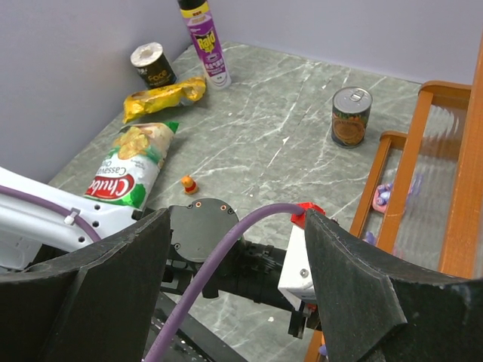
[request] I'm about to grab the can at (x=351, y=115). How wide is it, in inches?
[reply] About 2.7in.
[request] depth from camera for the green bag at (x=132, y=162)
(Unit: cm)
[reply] I'd estimate 63.8cm.
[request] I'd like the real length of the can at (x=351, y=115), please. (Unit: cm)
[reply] Looks like 12.3cm.
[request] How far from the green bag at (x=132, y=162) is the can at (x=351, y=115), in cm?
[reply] 46.1cm
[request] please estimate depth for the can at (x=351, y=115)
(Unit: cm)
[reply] Approximately 56.6cm.
